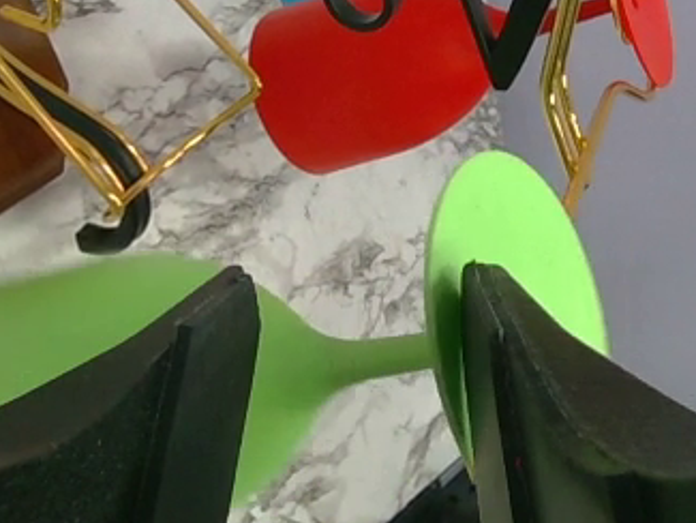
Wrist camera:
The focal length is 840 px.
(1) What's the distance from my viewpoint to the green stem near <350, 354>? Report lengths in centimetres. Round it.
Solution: Looks like 18 cm.
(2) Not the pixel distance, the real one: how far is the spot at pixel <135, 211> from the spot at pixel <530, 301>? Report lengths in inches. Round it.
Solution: Roughly 10 in in a straight line.
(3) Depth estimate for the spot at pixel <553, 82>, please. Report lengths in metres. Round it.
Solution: The camera is 0.23 m from the spot at pixel <553, 82>.
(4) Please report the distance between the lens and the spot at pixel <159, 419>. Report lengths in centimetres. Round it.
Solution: Close to 9 cm.
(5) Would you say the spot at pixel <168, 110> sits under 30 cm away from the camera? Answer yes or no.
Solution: no
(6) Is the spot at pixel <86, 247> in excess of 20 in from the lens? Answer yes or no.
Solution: no
